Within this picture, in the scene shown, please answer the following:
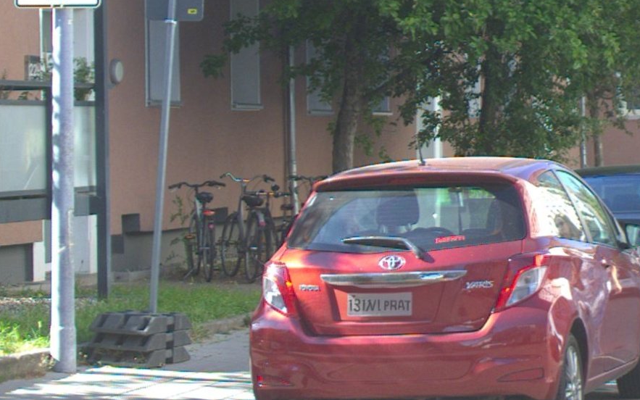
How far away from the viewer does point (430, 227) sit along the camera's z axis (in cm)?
1260

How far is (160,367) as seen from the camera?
1657 centimetres

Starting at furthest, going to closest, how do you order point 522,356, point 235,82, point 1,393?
point 235,82, point 1,393, point 522,356

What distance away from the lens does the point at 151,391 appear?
15294 millimetres

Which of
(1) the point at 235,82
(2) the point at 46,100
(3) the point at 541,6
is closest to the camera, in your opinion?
(2) the point at 46,100

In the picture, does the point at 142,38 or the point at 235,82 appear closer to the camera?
the point at 142,38

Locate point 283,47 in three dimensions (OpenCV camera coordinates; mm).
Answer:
(-400, -1674, 27436)

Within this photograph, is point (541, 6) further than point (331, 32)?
No

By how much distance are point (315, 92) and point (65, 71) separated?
7.46m

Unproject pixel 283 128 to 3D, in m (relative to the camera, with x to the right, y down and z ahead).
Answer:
(-0.45, -0.89, 31.04)

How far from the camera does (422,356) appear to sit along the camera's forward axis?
1244 centimetres

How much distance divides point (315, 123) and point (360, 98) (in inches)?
86.4

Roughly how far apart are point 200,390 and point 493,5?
10.4 meters

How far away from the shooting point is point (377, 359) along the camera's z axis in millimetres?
12510

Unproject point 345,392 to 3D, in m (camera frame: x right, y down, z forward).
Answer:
(0.13, 0.96, 12.58)

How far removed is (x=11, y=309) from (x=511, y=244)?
26.4 ft

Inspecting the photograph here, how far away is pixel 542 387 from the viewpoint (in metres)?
12.3

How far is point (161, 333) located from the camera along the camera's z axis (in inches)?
650

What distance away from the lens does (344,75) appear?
95.4 feet

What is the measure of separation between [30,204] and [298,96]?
12.5m

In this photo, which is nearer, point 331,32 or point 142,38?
point 142,38

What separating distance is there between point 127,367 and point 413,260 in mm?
4382

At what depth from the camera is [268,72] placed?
30992 millimetres
